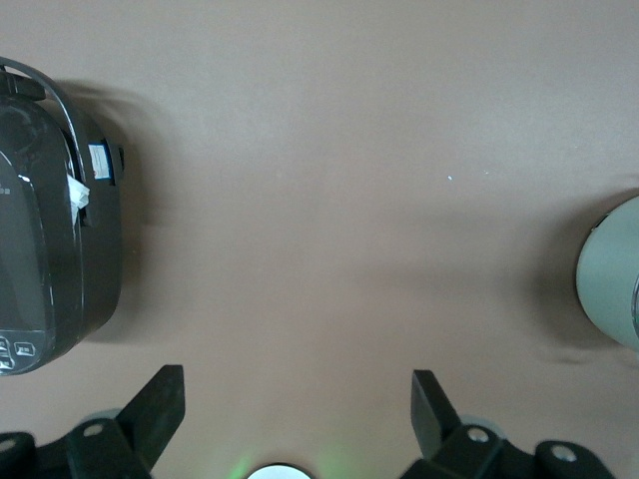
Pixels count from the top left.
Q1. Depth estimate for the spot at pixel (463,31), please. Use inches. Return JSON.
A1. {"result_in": 21.5}

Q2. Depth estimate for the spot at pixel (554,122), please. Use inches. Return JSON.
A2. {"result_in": 22.3}

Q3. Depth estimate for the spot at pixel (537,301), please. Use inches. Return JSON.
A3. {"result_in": 24.6}

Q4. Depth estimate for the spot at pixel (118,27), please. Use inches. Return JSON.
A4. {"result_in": 21.9}

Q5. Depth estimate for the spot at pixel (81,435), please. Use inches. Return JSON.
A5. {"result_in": 4.0}

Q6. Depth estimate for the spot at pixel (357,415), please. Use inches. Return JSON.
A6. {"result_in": 26.7}

